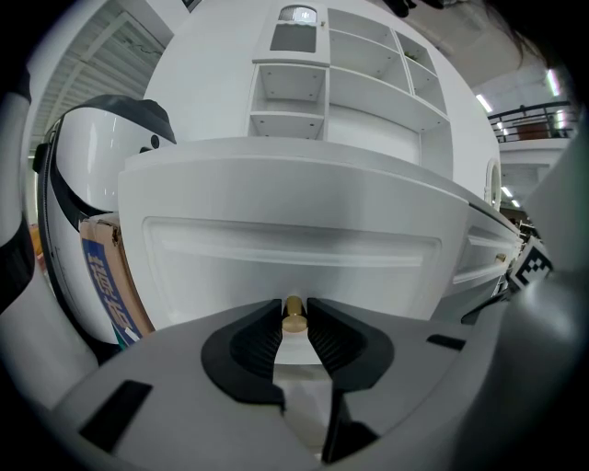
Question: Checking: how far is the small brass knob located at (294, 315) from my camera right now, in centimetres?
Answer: It's roughly 9.8 cm from the lens.

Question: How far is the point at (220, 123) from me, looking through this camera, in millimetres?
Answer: The camera is 573 mm from the point at (220, 123).

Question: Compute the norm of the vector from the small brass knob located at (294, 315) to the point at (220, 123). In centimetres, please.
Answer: Approximately 89.5 cm.

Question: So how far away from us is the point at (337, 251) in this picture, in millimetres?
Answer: I'd say 116 mm.

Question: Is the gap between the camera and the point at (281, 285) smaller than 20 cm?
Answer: Yes

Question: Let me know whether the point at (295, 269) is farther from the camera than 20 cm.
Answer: No

